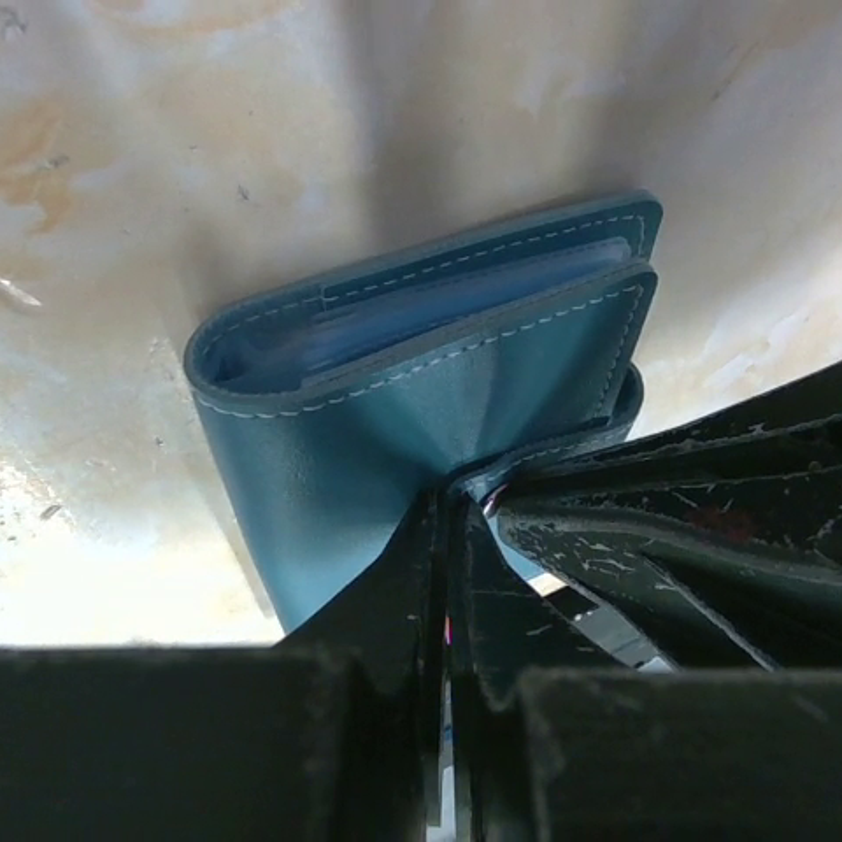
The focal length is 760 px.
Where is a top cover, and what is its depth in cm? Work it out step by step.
Position in the image: (390, 423)
Edge pixels: (225, 482), (643, 323)
Span in pixels = sqrt((643 - 225)^2 + (482 - 323)^2) = 447 px
Physical span: about 7.3 cm
Depth = focal length * physical span / span in pixels = 760 * 7.3 / 447 = 12.4 cm
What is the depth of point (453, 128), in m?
0.101
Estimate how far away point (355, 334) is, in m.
0.110
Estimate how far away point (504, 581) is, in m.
0.099
